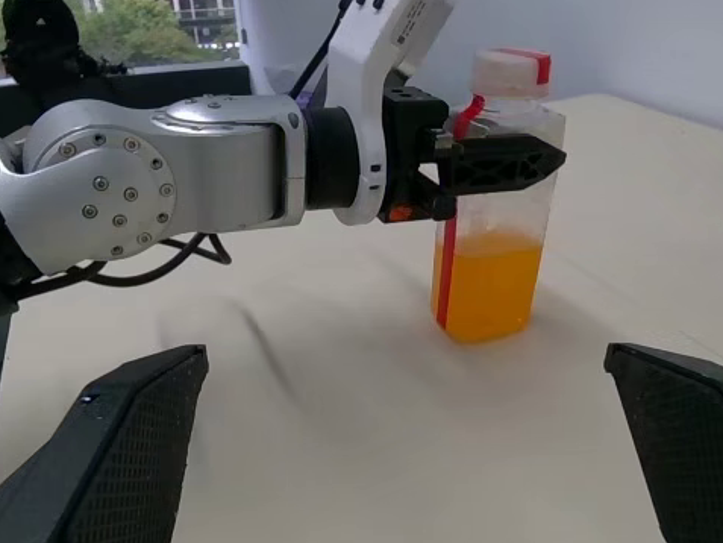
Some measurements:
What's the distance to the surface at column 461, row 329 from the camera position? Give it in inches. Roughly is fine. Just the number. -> 14
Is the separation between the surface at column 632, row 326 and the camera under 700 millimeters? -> yes
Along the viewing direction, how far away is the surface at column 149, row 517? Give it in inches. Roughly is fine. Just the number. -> 3
